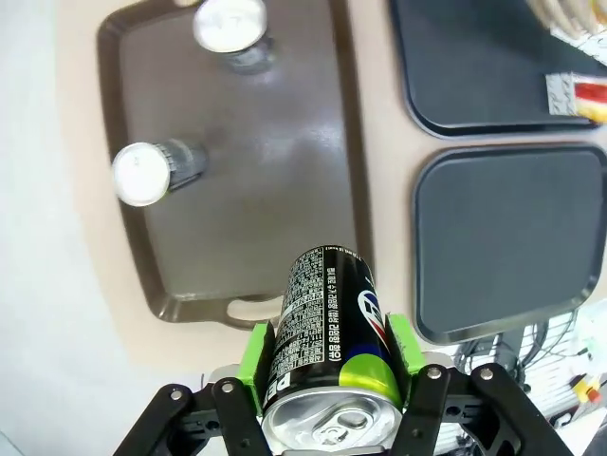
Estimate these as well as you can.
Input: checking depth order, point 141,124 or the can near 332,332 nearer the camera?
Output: The can near 332,332.
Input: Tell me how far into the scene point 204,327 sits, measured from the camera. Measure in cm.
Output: Around 44.5cm.
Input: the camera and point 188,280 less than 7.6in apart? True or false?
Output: False.
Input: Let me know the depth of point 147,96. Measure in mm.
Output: Around 337mm.
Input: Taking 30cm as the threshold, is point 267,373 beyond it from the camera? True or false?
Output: False.
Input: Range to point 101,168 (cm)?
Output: Around 36.6cm.
